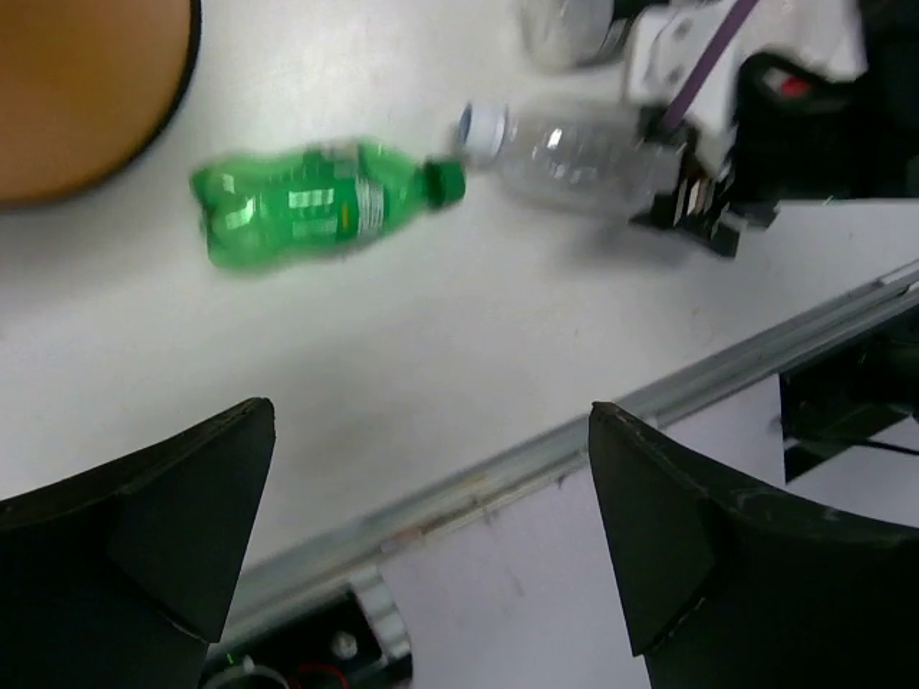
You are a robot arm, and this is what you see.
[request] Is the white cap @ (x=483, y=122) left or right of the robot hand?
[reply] right
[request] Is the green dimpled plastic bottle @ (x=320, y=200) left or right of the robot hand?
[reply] left
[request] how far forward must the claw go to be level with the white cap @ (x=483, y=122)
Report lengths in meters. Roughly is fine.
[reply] 0.26
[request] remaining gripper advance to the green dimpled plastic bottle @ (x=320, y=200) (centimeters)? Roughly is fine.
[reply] 17
